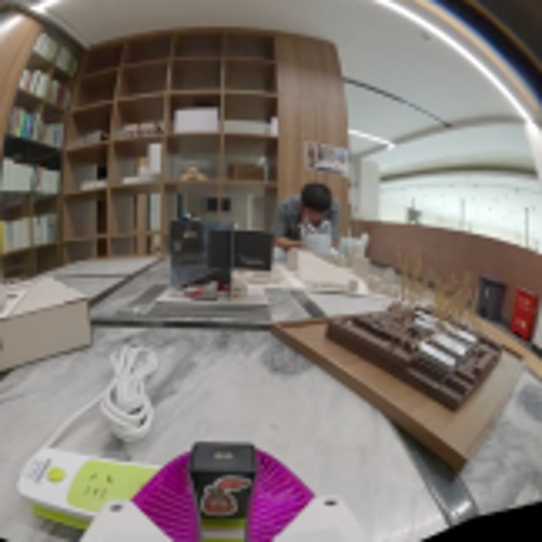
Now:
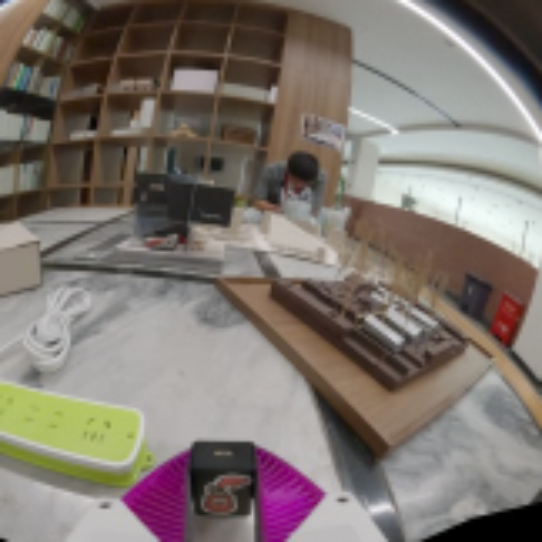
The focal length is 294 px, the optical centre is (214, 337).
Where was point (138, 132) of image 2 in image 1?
[149, 178]
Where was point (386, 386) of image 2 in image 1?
[449, 407]
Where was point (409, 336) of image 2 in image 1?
[458, 356]
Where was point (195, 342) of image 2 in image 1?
[275, 393]
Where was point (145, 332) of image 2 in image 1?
[222, 388]
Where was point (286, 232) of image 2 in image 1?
[315, 268]
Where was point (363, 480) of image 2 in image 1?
[450, 494]
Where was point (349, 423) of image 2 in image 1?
[429, 447]
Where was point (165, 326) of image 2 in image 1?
[239, 379]
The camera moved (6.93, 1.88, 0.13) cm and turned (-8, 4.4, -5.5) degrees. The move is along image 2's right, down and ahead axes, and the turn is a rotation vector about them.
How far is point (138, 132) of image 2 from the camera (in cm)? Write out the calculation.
In image 1: (149, 178)
Lens distortion: too large to triangulate
Depth by eye ≈ 220.1 cm
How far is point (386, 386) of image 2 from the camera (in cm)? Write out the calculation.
In image 1: (449, 407)
Lens distortion: too large to triangulate
Depth by eye ≈ 33.0 cm
